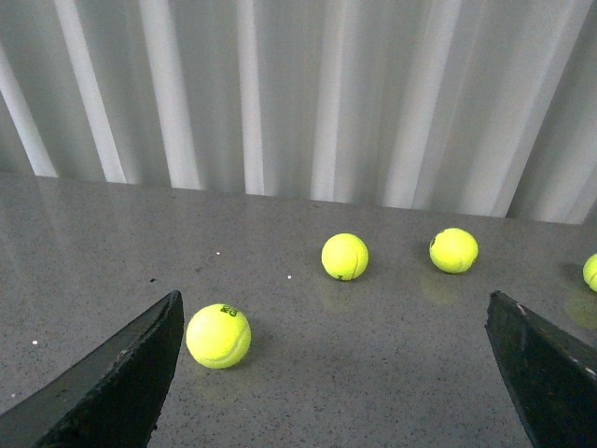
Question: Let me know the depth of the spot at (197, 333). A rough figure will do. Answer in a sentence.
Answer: The spot at (197, 333) has a depth from the camera of 376 millimetres.

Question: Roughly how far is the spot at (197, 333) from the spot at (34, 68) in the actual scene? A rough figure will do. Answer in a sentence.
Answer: Between the spot at (197, 333) and the spot at (34, 68), the distance is 630 millimetres.

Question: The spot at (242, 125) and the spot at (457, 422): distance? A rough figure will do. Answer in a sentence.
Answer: The distance from the spot at (242, 125) to the spot at (457, 422) is 572 millimetres.

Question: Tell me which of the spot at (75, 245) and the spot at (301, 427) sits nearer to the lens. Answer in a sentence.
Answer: Looking at the spot at (75, 245) and the spot at (301, 427), what sits nearer the lens is the spot at (301, 427).

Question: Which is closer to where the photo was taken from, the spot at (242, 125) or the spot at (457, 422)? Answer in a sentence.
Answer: Of the spot at (242, 125) and the spot at (457, 422), the one in front from the camera's view is the spot at (457, 422).

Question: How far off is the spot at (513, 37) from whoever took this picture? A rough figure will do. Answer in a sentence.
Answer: The range from the camera to the spot at (513, 37) is 581 millimetres.

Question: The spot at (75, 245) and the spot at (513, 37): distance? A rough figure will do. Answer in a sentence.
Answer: The distance of the spot at (75, 245) from the spot at (513, 37) is about 763 millimetres.

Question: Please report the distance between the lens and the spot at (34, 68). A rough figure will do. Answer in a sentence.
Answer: The distance between the lens and the spot at (34, 68) is 677 millimetres.

